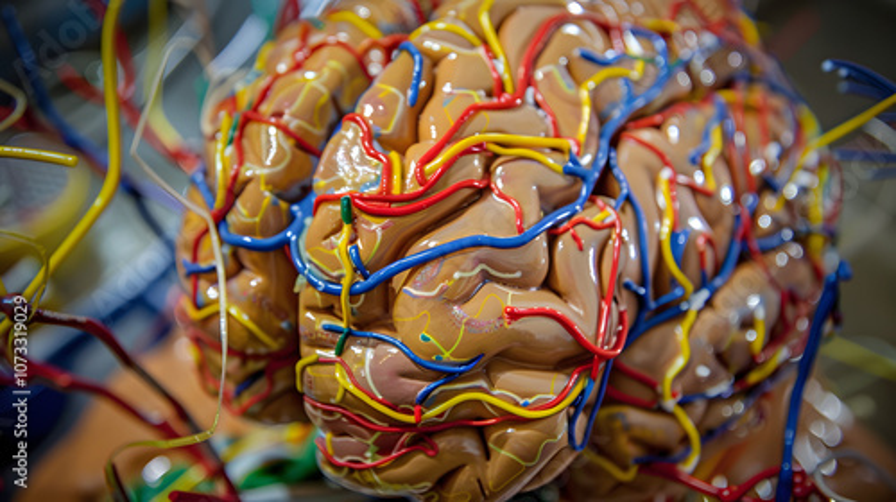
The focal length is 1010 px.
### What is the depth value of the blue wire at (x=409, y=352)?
about 8.9 inches

